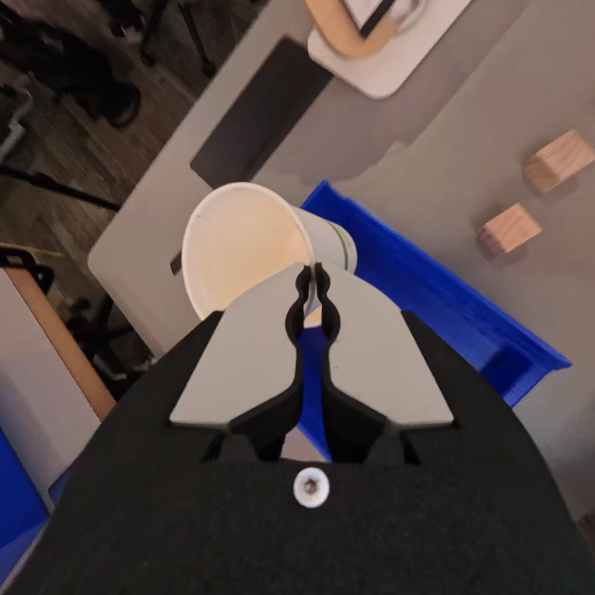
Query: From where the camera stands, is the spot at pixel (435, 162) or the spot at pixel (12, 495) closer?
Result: The spot at pixel (435, 162).
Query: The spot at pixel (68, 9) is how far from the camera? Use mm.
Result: Around 1781 millimetres.
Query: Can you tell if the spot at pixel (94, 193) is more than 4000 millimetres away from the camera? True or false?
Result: False.
